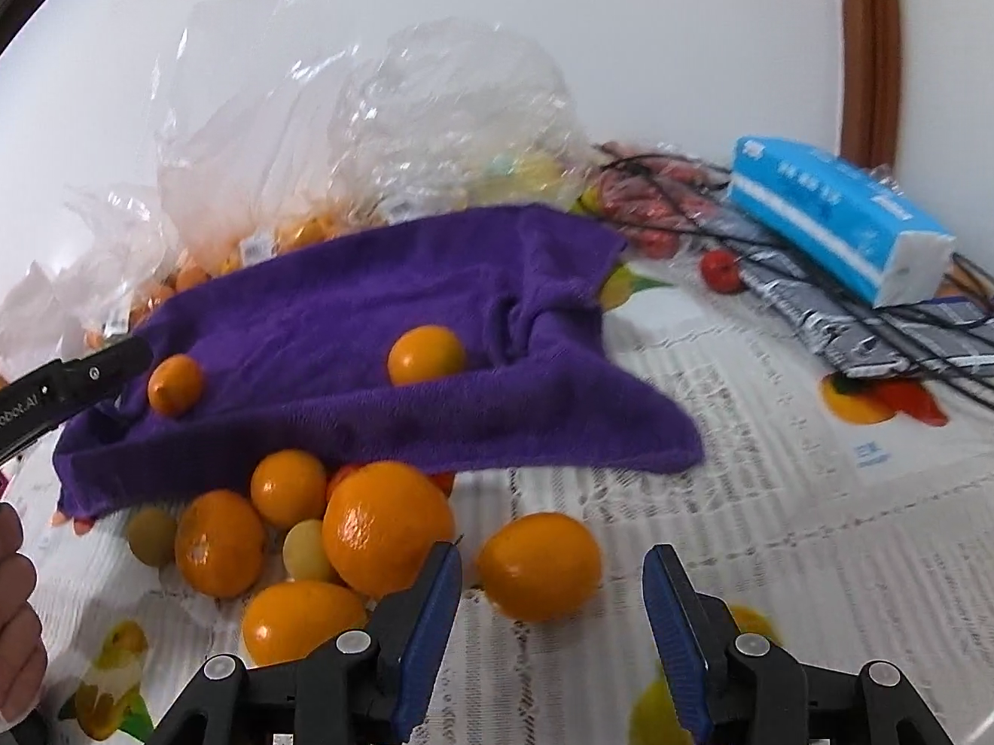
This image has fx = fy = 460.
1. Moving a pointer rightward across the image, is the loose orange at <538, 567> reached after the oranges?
yes
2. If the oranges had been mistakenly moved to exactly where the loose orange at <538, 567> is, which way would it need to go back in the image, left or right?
left
